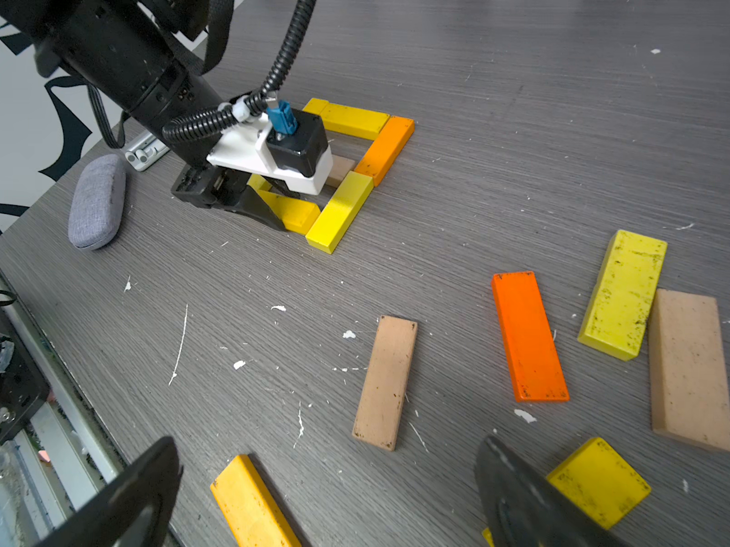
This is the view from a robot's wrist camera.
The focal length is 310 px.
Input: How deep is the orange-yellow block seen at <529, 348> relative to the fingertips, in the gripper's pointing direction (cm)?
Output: Approximately 10.9 centimetres.
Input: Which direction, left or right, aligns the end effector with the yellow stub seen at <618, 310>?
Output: Right.
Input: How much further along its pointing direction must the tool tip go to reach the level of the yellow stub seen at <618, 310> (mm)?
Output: Approximately 117 millimetres.
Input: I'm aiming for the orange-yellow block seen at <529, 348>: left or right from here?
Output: Right.
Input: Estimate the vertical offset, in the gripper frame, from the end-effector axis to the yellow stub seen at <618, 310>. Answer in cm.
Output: Down 2.6 centimetres.
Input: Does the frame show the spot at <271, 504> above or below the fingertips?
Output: Below.
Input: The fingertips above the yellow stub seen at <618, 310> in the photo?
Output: No.
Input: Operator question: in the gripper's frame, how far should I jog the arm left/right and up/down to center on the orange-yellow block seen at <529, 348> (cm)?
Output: Right 13.6 centimetres / down 5.1 centimetres.
